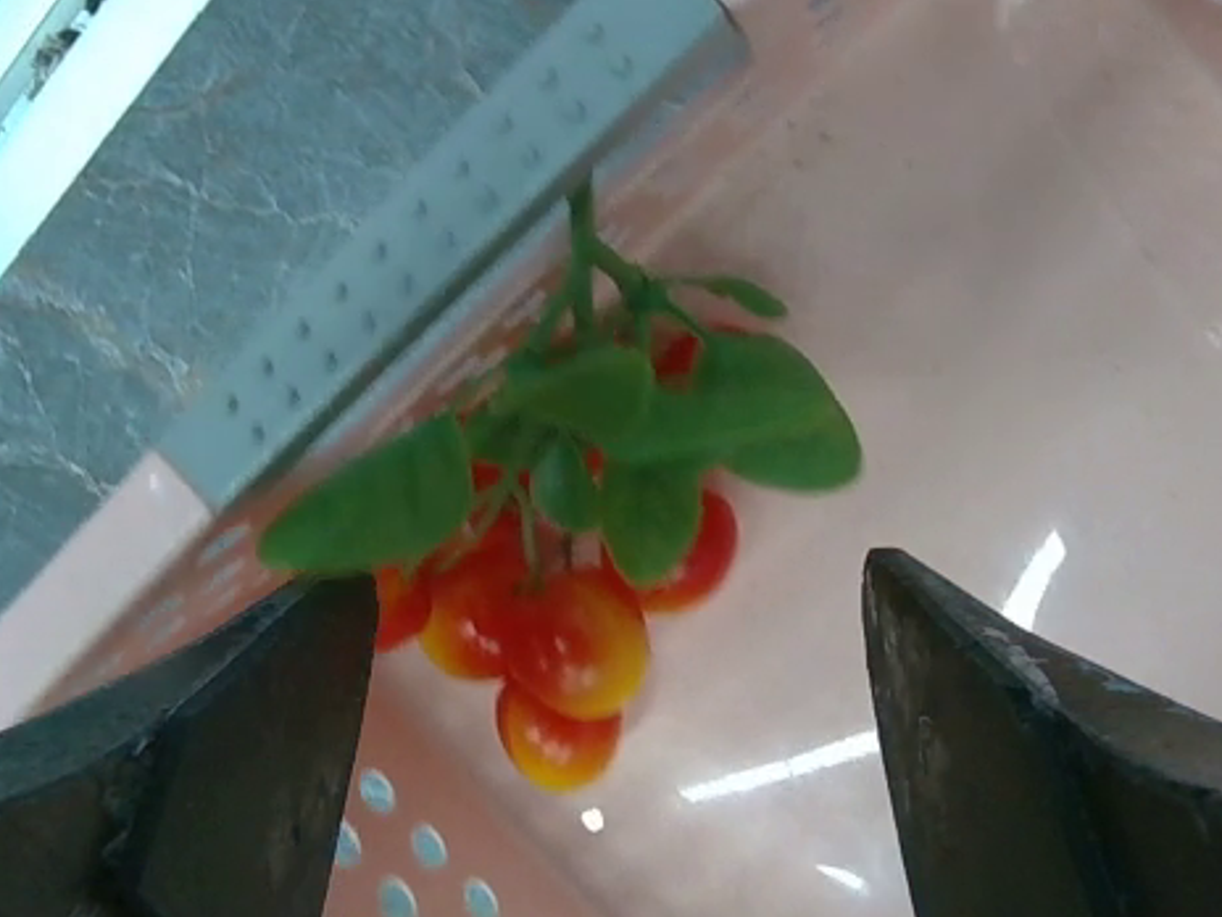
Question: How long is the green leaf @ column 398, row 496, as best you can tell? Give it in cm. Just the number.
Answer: 2.7

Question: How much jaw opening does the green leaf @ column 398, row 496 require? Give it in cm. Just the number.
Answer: 1.4

